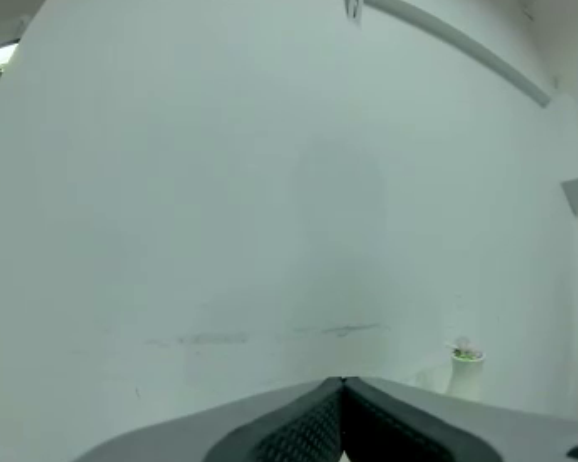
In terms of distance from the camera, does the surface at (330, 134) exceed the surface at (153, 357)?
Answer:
yep
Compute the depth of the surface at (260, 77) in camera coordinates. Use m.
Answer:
about 0.602m
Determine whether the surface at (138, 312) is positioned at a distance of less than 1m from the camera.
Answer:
yep
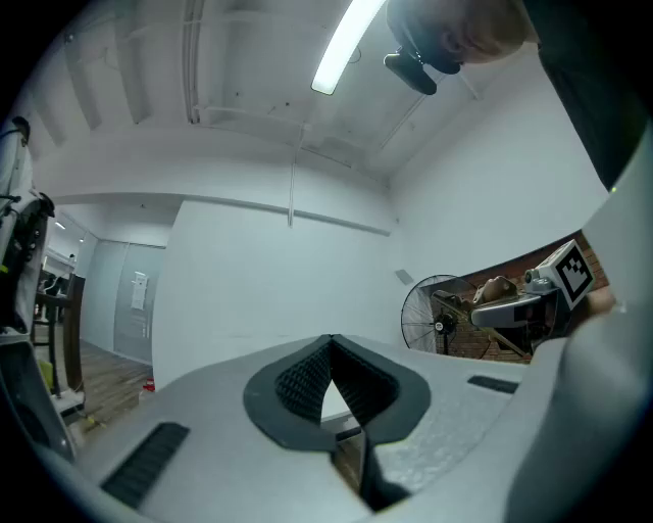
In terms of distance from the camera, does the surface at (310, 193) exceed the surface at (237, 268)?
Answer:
yep
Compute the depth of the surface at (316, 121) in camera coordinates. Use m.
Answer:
about 1.511m
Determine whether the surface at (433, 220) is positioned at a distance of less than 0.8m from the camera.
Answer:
nope
